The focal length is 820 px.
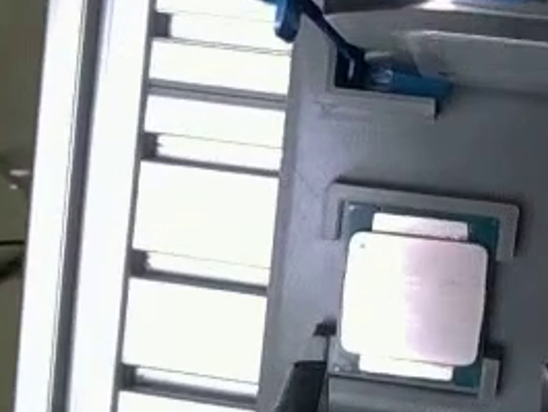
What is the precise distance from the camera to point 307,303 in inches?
10.32

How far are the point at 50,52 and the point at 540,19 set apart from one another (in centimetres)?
20.4

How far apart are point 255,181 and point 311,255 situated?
0.03 m

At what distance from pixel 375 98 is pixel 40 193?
127 millimetres

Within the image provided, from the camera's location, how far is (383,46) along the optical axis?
0.525 feet

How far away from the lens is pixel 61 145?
0.914 ft

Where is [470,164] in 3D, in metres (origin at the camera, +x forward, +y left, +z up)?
(0.247, -0.061, 0.013)

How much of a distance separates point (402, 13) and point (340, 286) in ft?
0.51

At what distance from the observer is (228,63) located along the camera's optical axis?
0.27 m

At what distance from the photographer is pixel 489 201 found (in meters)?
0.25

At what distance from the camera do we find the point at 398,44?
15.5 centimetres

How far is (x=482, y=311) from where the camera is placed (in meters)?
0.24

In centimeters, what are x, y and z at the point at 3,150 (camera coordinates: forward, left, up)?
(120.5, 38.1, 8.1)

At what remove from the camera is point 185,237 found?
27.7cm

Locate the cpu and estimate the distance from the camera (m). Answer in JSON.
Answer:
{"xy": [414, 292], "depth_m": 0.241}

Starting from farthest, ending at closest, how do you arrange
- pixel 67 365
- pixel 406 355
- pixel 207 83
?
1. pixel 67 365
2. pixel 207 83
3. pixel 406 355

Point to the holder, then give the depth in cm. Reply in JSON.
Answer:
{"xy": [505, 214], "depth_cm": 23.7}

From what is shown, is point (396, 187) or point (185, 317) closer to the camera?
point (396, 187)

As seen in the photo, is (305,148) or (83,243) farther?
(83,243)
